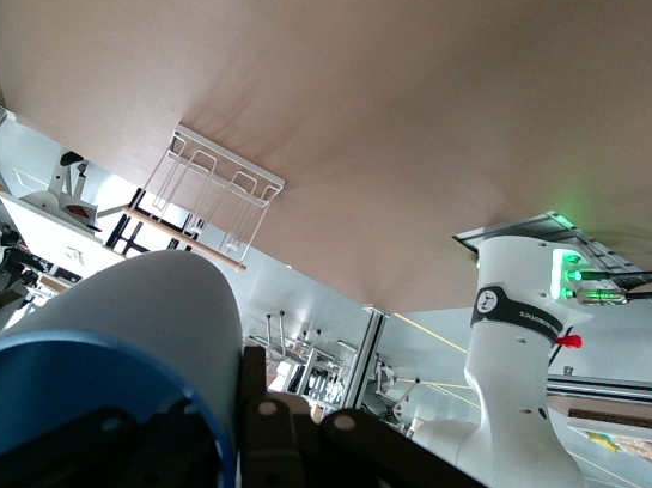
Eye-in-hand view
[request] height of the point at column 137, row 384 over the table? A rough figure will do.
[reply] 410 mm
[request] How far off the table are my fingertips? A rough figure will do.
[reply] 392 mm
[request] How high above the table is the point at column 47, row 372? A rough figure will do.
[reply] 417 mm
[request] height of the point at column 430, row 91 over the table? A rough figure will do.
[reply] 0 mm
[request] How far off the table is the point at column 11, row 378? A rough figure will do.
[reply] 422 mm
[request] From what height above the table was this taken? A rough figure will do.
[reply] 403 mm
